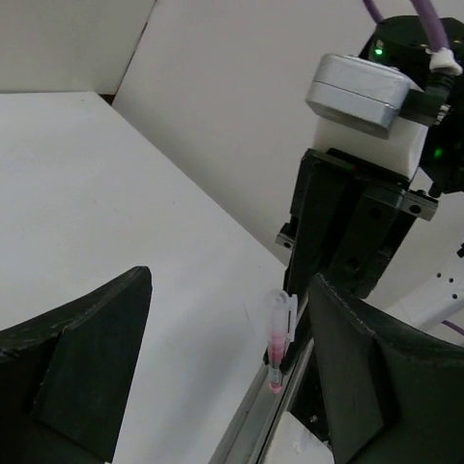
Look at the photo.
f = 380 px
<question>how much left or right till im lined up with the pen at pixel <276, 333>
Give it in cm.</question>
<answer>Something like 2.6 cm right.</answer>
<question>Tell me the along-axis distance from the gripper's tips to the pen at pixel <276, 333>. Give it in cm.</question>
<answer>Approximately 1.4 cm.</answer>
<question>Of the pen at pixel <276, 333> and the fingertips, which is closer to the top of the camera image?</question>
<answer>The fingertips are nearer the top of the camera image than the pen at pixel <276, 333>.</answer>
